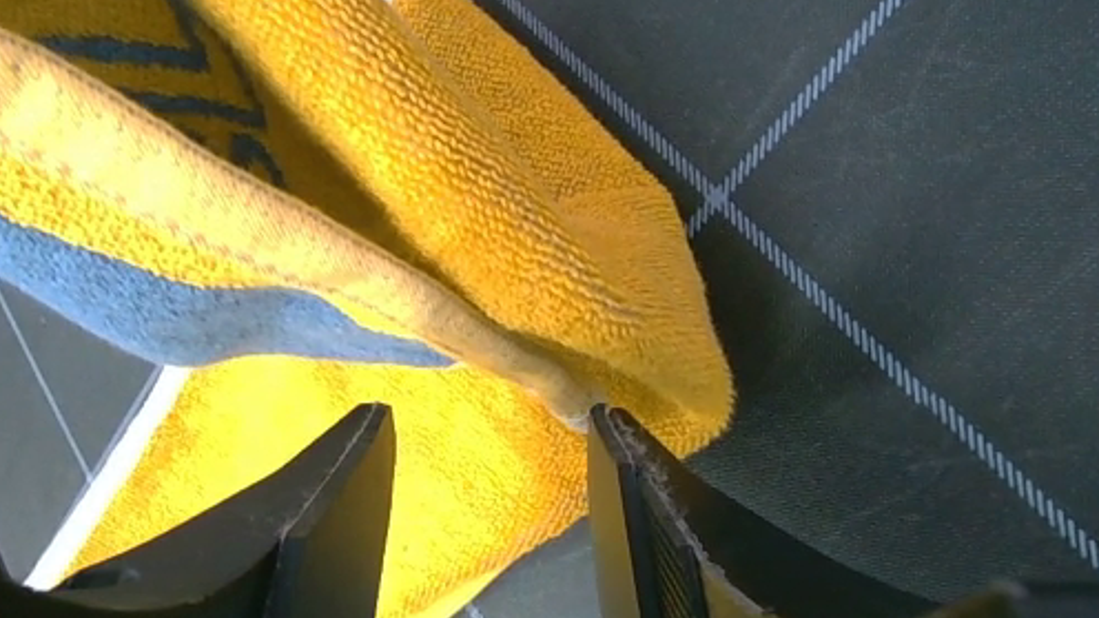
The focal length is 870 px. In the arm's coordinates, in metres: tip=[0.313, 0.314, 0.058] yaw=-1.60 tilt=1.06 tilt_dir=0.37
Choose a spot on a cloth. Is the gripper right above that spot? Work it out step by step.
Cloth: pixel (87, 43)
Going straight down, the gripper lands at: (576, 427)
Error right in the image ≈ -0.016 m
Error up in the image ≈ 0.051 m
Image right, in the arm's axes = (cos(yaw), sin(yaw)) = (cos(-1.60), sin(-1.60)) = (-0.029, -1.000)
Image up, in the arm's axes = (-sin(yaw), cos(yaw)) = (1.000, -0.029)
Move = error right × image right + error up × image up = -0.016 × (-0.029, -1.000) + 0.051 × (1.000, -0.029) = (0.051, 0.015) m
New position = tip + move = (0.313, 0.314) + (0.051, 0.015) = (0.364, 0.329) m
Distance to move = √(0.051² + 0.015²) = 0.053 m
Lined up (within 0.02 m)? 0.053 ≥ 0.02, so no
